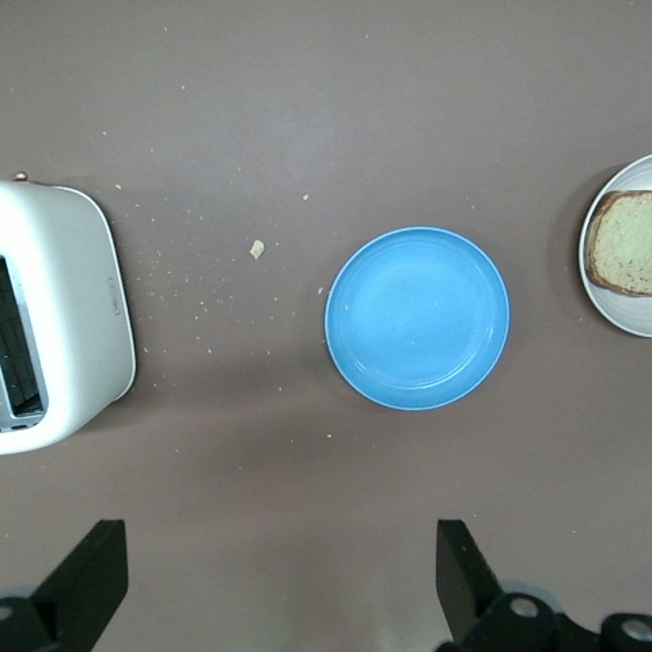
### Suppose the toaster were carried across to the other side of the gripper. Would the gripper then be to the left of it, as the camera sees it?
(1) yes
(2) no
1

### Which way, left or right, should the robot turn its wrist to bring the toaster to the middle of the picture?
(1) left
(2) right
1

